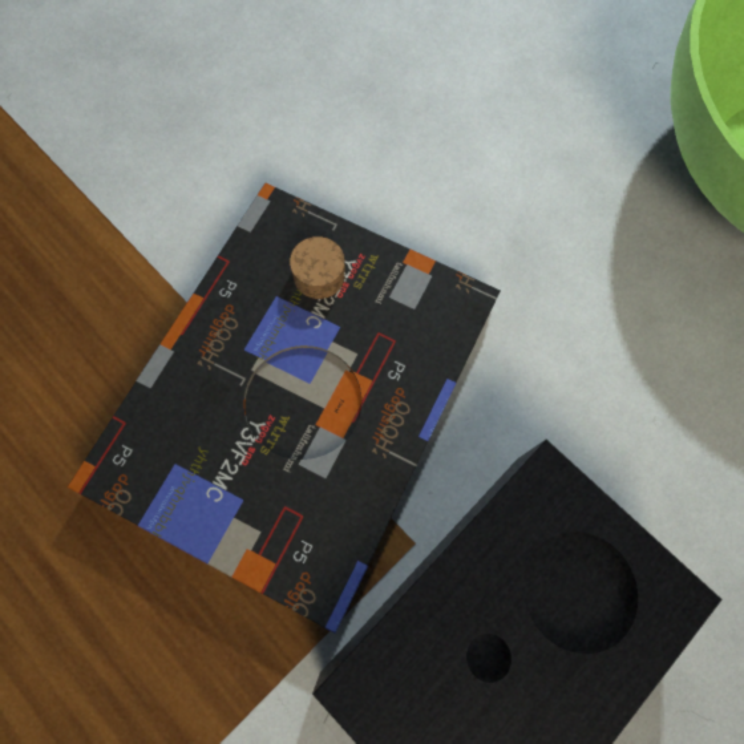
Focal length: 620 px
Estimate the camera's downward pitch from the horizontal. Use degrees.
73
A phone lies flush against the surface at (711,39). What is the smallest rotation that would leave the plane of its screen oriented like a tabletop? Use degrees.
56
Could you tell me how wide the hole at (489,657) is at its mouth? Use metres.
0.016
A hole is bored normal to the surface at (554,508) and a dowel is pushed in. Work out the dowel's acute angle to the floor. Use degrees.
90
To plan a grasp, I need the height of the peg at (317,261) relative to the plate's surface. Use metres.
0.014
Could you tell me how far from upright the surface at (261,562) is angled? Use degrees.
90
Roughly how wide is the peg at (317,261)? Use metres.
0.024
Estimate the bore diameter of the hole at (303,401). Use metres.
0.051
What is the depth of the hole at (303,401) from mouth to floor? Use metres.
0.003
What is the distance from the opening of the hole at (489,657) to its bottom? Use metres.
0.011
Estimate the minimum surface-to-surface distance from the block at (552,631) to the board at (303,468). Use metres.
0.007
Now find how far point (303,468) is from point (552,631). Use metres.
0.114
